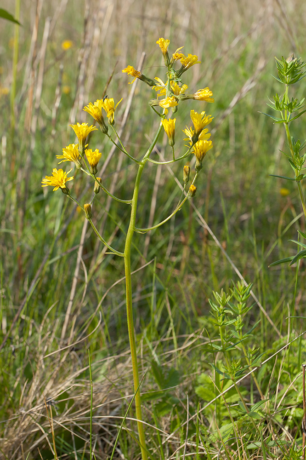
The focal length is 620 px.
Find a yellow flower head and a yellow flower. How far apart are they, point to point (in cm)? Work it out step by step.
Yellow flower head: pixel (201, 152), depth ~ 38.5 cm
Yellow flower: pixel (138, 75), depth ~ 37.6 cm
Gap in the image plane ~ 6.0 cm
Depth gap = 38.5 - 37.6 = 0.9 cm
Straight-line distance = sqrt(gap in the image plane**2 + depth gap**2) = sqrt(6.0**2 + 0.9**2) = 6.1 cm
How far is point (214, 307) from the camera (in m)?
0.423
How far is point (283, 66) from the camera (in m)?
0.393
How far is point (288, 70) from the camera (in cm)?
38.9
